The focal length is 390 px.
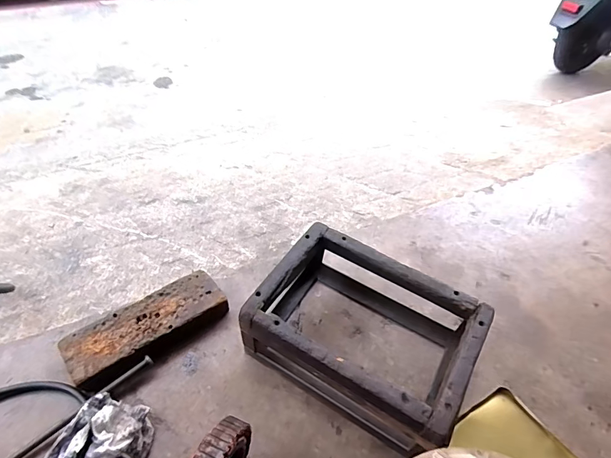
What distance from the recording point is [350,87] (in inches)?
88.27

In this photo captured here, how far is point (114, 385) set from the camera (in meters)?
0.65

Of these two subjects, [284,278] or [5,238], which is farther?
[5,238]

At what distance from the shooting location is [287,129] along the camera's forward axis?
1582 mm

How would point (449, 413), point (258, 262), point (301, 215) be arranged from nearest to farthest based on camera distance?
point (449, 413) < point (258, 262) < point (301, 215)

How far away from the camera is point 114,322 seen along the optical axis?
69.8 centimetres

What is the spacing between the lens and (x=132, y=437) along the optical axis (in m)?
0.60

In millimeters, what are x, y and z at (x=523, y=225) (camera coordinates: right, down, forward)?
(570, -8, 1026)

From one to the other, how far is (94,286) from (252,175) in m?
0.56

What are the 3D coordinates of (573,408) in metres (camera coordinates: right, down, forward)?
(0.479, 0.323, 0.699)

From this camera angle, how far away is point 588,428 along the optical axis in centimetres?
67.8

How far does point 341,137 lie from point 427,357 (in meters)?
0.99

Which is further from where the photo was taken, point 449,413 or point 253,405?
point 253,405

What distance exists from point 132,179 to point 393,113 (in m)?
1.17

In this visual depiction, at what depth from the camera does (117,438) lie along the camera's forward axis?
589mm

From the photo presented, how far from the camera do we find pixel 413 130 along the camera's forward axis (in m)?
1.53

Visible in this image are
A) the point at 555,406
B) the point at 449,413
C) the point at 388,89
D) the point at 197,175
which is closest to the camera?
the point at 449,413

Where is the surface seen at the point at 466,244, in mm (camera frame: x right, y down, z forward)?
(398, 38, 962)

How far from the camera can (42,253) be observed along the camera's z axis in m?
0.91

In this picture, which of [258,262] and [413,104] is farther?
[413,104]

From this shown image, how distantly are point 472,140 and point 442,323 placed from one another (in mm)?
886

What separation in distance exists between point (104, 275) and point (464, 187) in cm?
99.4

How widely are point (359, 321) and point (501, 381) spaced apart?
278mm
